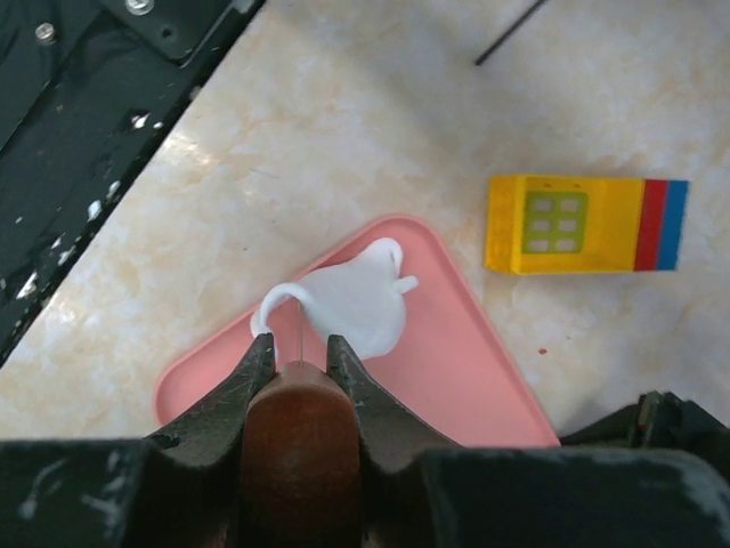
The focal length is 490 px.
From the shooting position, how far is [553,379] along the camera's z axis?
397 mm

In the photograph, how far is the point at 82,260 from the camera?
0.286 meters

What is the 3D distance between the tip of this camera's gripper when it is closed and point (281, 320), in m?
0.176

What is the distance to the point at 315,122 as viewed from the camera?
12.26 inches

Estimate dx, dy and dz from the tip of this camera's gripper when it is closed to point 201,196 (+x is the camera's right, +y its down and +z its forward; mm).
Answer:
(-84, -70, 151)

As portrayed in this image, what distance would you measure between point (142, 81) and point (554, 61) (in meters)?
0.271

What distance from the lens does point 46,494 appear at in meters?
0.029

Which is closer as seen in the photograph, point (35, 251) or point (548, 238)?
point (35, 251)

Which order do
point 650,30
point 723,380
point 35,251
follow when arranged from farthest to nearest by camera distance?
1. point 723,380
2. point 650,30
3. point 35,251

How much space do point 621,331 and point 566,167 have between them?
14.1cm

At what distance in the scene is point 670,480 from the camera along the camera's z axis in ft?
0.114

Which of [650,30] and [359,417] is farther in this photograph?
[650,30]

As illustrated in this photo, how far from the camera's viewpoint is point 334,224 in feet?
1.071

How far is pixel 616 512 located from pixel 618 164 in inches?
15.60

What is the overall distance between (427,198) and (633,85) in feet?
0.570

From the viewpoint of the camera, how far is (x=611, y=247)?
0.366 meters

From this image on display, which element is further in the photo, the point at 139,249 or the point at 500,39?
the point at 500,39

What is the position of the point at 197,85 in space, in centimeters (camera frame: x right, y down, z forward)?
(-10.0, -11.3, 28.8)

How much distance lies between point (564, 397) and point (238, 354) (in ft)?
0.845

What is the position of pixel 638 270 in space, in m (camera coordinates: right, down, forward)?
(0.188, -0.003, 0.359)

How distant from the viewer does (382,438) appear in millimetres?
75

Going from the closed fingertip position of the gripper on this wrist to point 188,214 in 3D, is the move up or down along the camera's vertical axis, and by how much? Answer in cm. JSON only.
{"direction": "up", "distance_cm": 5.9}

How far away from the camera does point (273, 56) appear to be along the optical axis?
0.975 ft

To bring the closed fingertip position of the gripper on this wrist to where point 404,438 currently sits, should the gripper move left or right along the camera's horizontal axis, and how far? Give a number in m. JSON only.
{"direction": "right", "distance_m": 0.024}

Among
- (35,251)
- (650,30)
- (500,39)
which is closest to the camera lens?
(35,251)

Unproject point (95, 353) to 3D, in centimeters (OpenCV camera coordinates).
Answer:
(-17.1, 5.0, 29.7)

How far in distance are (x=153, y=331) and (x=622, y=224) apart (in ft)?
1.070
